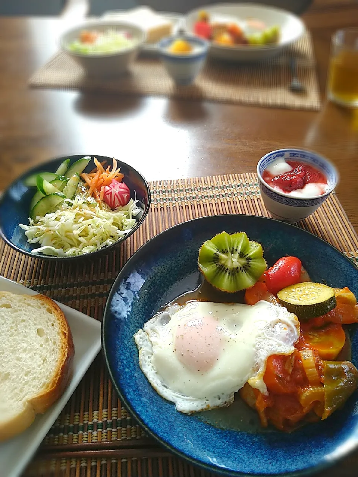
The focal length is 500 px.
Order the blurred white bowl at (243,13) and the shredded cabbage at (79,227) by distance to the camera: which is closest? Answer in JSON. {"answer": "shredded cabbage"}
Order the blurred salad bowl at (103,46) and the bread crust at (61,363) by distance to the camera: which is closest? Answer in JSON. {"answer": "bread crust"}
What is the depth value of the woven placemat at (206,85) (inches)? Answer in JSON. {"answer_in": 29.2}
